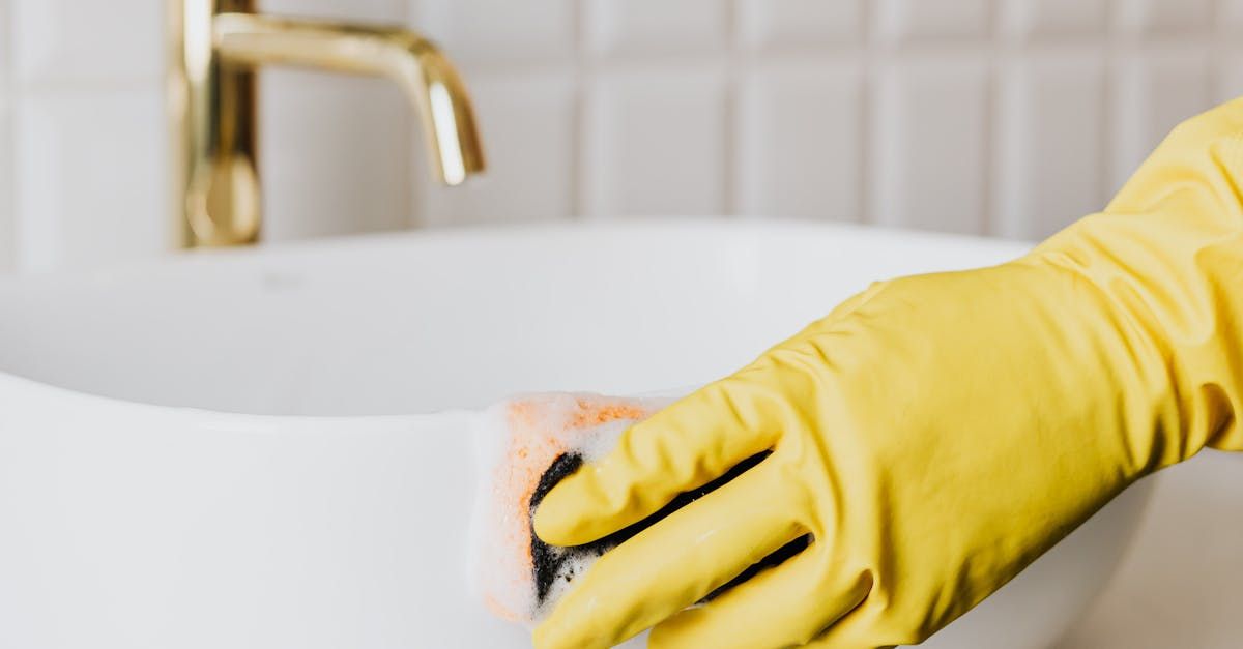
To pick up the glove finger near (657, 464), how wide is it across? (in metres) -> 0.024 metres
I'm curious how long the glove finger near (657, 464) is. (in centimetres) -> 7.8 centimetres
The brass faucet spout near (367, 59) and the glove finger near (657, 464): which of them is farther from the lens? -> the brass faucet spout
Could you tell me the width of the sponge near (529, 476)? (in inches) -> 2.9 inches
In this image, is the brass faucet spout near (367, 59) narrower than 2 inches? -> yes
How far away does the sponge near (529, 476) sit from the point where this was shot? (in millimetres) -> 636 millimetres
